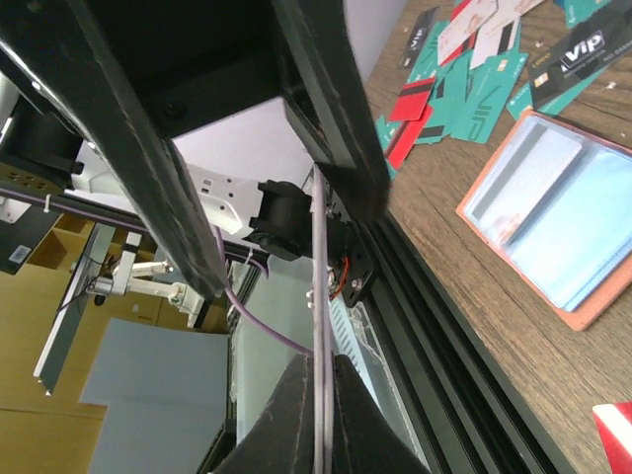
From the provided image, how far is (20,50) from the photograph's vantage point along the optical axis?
70mm

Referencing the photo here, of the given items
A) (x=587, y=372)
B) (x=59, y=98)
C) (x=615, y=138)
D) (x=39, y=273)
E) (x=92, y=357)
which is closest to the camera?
(x=59, y=98)

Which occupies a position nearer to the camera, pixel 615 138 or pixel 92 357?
pixel 615 138

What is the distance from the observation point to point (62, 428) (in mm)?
3027

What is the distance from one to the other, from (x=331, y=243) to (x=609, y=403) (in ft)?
1.147

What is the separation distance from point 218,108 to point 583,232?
0.236 m

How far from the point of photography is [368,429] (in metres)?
0.060

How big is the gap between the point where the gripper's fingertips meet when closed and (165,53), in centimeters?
10.4

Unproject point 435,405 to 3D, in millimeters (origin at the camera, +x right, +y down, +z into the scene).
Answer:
(102, 141, 321)

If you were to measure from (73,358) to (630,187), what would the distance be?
161.89 inches

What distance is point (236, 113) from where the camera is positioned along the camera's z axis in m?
0.139

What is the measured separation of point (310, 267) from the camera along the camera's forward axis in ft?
2.147

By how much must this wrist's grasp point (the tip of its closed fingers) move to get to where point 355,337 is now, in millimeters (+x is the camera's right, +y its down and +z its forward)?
(48, 85, 364)

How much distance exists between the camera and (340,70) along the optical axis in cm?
7.4

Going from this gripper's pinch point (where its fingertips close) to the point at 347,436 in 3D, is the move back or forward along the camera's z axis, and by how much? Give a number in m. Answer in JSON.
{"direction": "back", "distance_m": 0.035}

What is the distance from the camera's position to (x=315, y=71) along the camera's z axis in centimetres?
7.5

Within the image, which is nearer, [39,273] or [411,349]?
[411,349]

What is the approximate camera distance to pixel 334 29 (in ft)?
0.245

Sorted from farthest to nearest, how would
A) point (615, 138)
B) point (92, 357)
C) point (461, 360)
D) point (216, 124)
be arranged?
point (92, 357)
point (216, 124)
point (461, 360)
point (615, 138)

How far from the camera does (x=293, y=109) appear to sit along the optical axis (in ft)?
0.393

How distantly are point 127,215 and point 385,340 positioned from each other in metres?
0.629

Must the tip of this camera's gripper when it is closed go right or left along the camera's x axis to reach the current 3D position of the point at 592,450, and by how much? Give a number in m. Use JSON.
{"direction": "right", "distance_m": 0.153}

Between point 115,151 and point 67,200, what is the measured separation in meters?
0.821

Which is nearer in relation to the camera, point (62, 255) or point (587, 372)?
point (587, 372)

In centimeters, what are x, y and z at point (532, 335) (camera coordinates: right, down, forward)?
(15.1, 6.8, 26.3)

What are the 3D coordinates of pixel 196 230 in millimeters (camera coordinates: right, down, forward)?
(-22, -1, 72)
